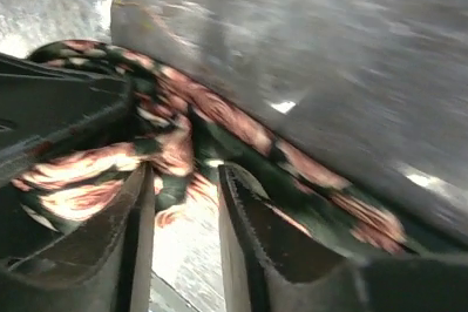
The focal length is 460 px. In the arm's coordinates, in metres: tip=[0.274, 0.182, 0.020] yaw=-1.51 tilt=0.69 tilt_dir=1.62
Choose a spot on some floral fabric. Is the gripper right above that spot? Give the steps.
Floral fabric: pixel (187, 129)
Where the gripper would land: (197, 165)
Offset right in the picture ≈ -0.006 m
Offset up in the picture ≈ 0.011 m
Picture right, in the arm's axes = (cos(yaw), sin(yaw)) = (cos(-1.51), sin(-1.51)) = (0.061, -0.998)
Picture up, in the arm's axes = (-sin(yaw), cos(yaw)) = (0.998, 0.061)
Move = offset right * picture right + offset up * picture up = -0.006 * (0.061, -0.998) + 0.011 * (0.998, 0.061) = (0.011, 0.007) m
New position = tip + move = (0.274, 0.182) + (0.011, 0.007) = (0.285, 0.189) m
Length of the move = sqrt(0.011^2 + 0.007^2) = 0.013 m
Lined up (within 0.02 m)? 0.013 < 0.02, so yes
